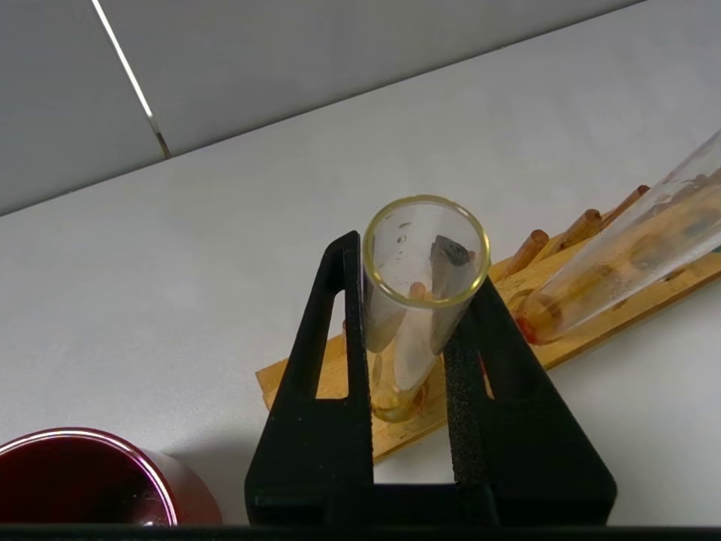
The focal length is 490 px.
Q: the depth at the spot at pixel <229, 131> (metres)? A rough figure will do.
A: 0.31
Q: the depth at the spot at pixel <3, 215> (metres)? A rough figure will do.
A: 0.29
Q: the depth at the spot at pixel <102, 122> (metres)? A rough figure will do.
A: 0.27
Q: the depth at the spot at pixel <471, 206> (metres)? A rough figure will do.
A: 0.30
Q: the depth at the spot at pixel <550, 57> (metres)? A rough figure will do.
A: 0.36
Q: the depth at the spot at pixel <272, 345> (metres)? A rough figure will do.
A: 0.26
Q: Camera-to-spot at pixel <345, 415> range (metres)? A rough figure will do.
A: 0.08
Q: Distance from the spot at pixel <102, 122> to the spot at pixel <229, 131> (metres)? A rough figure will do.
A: 0.08
